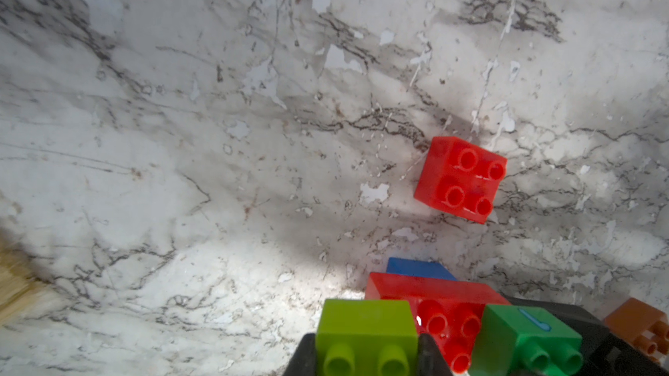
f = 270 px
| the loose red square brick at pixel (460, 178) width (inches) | 1.4 |
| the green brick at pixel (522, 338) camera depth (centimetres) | 9.7 |
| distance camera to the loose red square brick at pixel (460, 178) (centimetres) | 12.4 |
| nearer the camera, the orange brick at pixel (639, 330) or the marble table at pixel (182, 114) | marble table |
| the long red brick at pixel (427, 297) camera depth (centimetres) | 10.9 |
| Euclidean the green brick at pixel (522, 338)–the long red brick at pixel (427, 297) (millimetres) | 35 |
